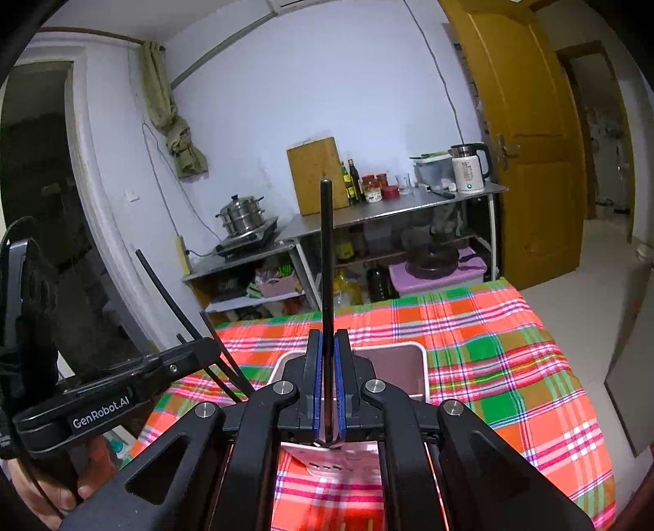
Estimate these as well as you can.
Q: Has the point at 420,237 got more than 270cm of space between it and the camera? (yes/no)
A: no
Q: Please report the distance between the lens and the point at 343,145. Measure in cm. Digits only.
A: 138
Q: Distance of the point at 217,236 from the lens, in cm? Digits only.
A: 170
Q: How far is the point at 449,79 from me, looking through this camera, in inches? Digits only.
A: 42
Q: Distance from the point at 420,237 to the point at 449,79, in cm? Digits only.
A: 108
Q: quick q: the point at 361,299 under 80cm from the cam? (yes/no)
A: no
